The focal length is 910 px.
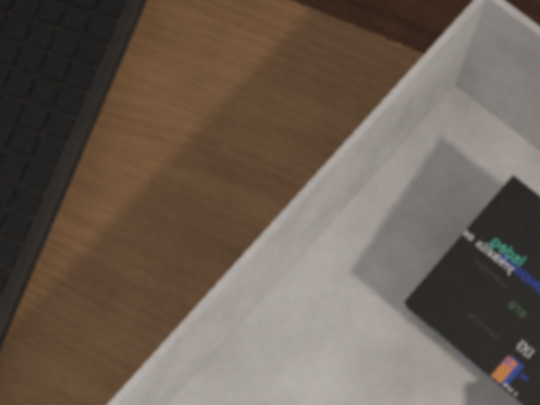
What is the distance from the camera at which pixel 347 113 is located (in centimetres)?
64.0

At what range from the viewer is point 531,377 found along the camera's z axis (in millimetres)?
511

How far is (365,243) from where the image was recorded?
609 millimetres

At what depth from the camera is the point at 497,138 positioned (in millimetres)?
627

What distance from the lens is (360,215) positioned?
615mm
